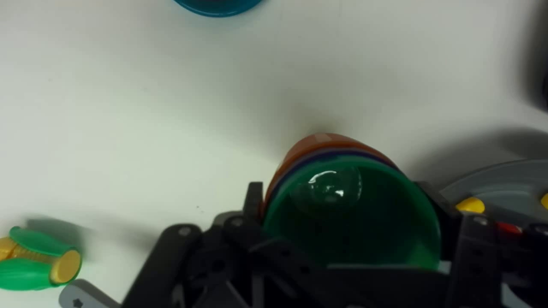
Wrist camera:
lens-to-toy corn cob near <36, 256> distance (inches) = 10.2
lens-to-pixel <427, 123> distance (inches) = 10.1
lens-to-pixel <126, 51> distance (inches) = 9.9
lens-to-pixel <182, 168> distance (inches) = 10.7
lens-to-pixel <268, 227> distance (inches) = 5.3
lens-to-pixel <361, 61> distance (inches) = 9.8
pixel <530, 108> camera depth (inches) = 9.9
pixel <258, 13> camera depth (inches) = 9.5
